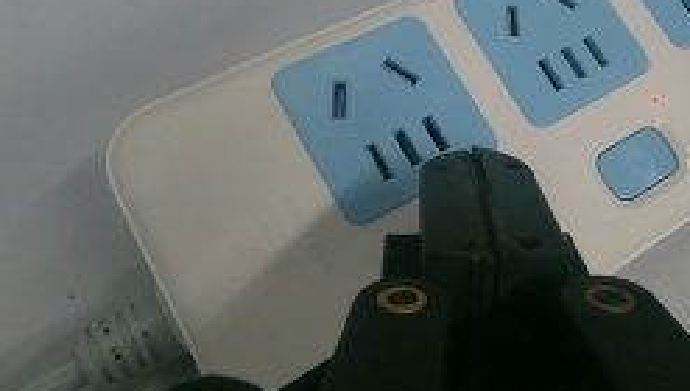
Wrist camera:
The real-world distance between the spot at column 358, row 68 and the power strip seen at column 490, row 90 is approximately 3cm.
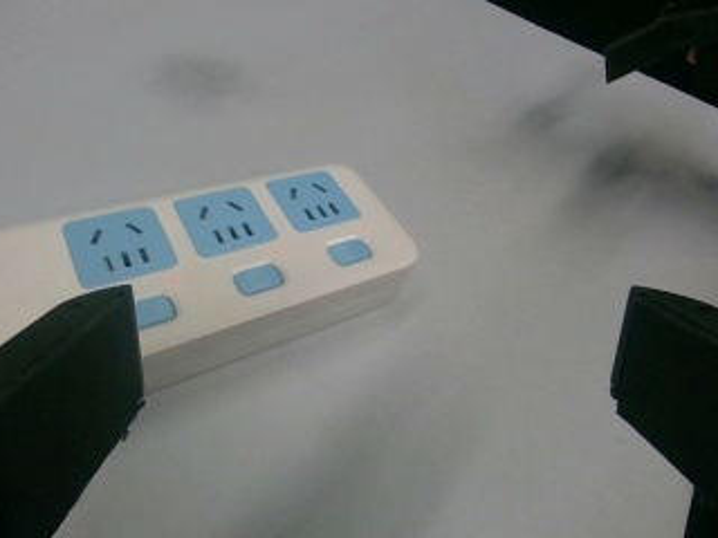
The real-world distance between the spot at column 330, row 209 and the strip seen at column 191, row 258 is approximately 7cm.
